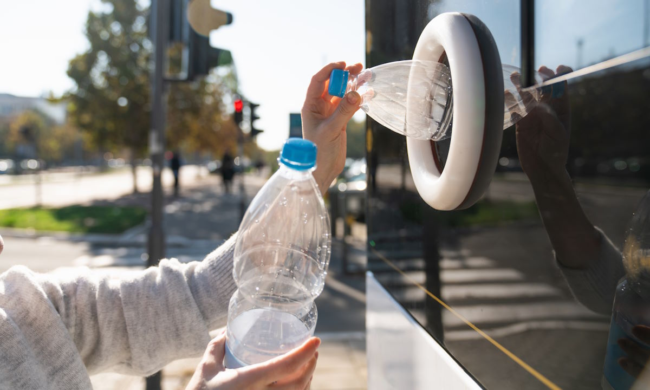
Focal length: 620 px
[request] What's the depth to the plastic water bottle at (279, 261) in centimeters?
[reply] ~48.9 centimeters
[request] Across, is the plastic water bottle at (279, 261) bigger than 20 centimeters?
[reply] No
